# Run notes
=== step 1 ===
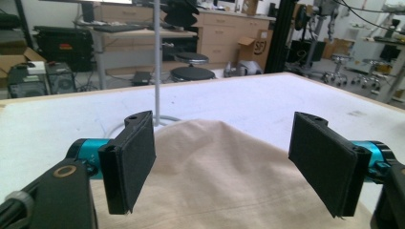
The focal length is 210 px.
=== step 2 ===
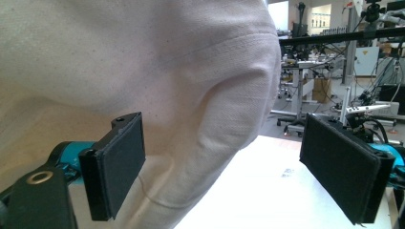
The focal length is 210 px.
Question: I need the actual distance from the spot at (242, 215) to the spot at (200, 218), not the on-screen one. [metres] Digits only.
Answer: 0.092

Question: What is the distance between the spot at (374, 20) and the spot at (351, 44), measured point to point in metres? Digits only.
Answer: 1.377

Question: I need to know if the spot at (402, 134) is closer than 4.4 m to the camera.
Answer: Yes

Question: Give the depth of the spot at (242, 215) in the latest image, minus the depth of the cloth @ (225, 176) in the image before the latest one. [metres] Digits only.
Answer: 0.247

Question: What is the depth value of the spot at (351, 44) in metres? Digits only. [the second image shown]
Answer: 2.091

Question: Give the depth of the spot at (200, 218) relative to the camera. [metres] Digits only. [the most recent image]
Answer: 0.449

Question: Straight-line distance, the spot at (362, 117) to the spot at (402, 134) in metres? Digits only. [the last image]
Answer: 2.407

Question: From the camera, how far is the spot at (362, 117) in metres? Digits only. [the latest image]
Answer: 0.459

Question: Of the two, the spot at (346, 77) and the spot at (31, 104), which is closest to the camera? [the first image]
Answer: spot at (31, 104)

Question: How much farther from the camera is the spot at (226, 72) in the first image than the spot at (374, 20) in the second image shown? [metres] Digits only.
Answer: 1.958

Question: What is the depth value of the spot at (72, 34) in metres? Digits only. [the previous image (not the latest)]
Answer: 2.384

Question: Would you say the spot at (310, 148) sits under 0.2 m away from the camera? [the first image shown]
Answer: Yes

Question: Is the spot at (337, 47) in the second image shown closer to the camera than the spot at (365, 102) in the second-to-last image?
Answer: No

